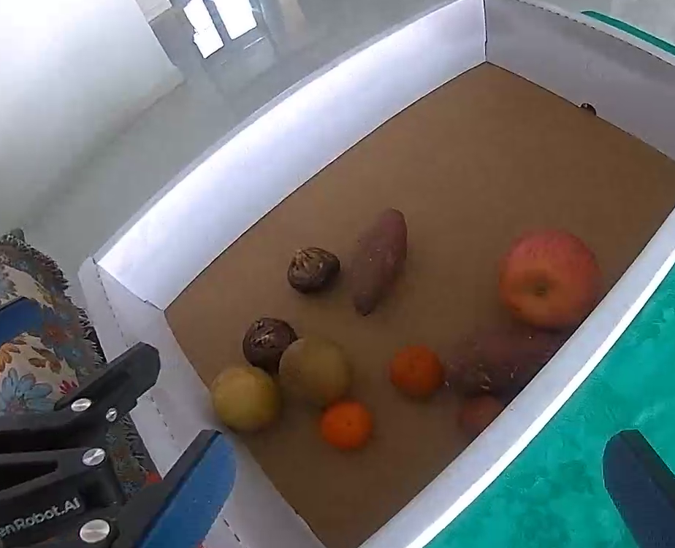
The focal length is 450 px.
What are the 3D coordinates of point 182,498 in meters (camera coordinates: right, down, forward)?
(-0.035, 0.046, 0.084)

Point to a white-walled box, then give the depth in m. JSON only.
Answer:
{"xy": [638, 295], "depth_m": 0.191}

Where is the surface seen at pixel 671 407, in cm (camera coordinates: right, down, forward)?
(22.4, 9.0, 23.4)

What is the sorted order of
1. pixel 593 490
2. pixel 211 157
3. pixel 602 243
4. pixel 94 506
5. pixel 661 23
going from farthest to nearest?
1. pixel 661 23
2. pixel 211 157
3. pixel 602 243
4. pixel 593 490
5. pixel 94 506

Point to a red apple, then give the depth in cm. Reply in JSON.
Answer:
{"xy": [549, 279], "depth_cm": 24.9}

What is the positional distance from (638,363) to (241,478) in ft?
0.928

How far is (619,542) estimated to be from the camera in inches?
8.00

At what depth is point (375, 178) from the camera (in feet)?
1.340

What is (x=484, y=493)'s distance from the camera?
0.824 feet

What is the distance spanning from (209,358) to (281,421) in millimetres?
90

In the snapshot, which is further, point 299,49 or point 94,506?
point 299,49

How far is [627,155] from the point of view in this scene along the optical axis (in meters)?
0.344

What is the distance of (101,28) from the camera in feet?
4.507

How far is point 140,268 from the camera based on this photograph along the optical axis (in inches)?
14.25

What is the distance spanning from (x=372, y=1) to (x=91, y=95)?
1.256 metres

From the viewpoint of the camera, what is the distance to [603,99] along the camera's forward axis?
0.357 meters

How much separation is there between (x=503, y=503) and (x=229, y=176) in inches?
12.80

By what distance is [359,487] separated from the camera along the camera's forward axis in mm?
274
